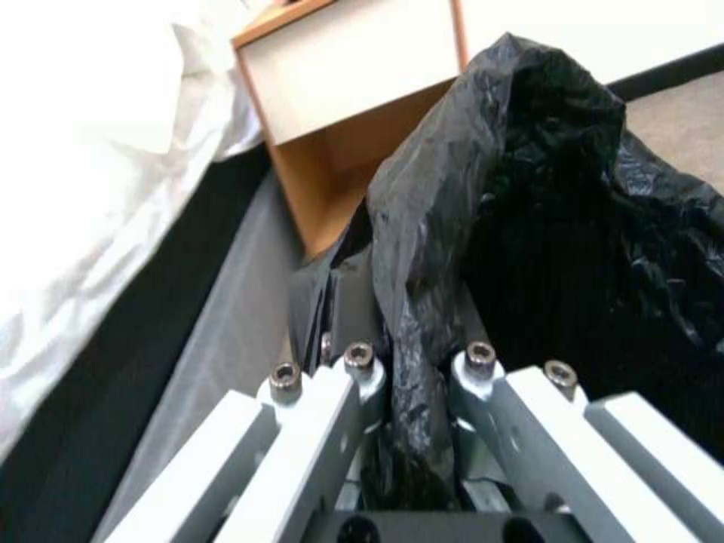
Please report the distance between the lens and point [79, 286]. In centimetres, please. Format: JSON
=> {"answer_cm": 36.7}
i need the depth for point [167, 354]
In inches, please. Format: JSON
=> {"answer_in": 20.6}
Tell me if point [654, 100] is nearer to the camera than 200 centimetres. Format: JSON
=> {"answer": true}
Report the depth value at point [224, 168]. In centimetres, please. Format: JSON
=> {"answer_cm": 71.9}
